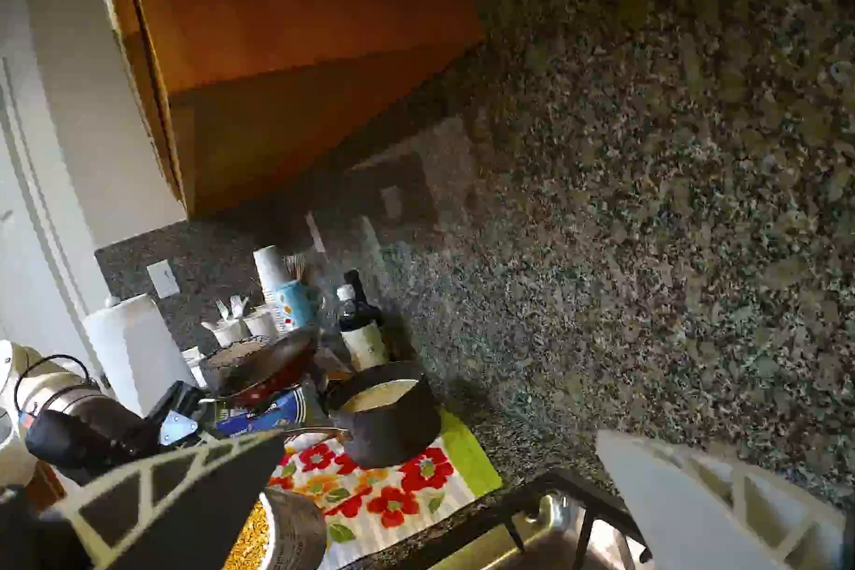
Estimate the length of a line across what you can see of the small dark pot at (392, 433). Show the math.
Physical size ≈ 12.6 cm
Edge pixels: (348, 432), (433, 394)
Size in the image = √((433 − 348)² + (432 − 394)²) = 93 px
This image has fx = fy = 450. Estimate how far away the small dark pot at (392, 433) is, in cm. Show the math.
Distance from the camera = focal length × physical size ÷ size in the image = 450 × 12.6 ÷ 93 = 61.0 cm
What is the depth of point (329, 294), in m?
1.25
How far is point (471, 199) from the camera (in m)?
0.53
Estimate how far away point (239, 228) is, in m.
1.52
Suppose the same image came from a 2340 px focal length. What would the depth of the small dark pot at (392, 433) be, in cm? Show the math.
Distance from the camera = focal length × physical size ÷ size in the image = 2340 × 12.6 ÷ 93 = 317.0 cm
